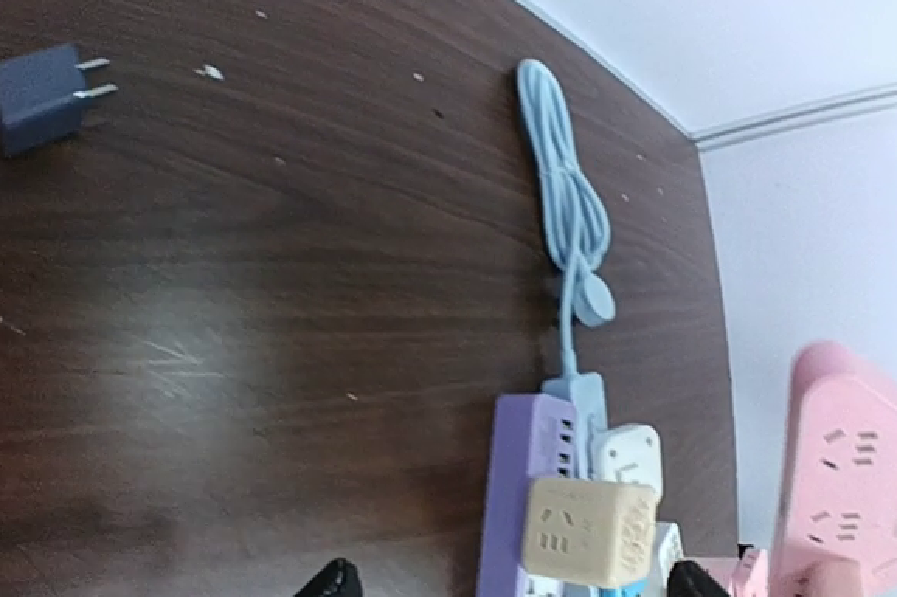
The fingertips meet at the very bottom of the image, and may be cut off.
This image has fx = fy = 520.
- Is the beige cube adapter seen at column 590, row 527 less than 10 cm from the gripper's fingertips? Reply YES or NO.
= NO
- how far till the fingertips are even with the pink socket block seen at column 886, row 481
(in cm)
= 6.0
- teleop check: sideways distance from claw to the pink socket block seen at column 886, row 481, in cm? Count right as positive.
= +14.7
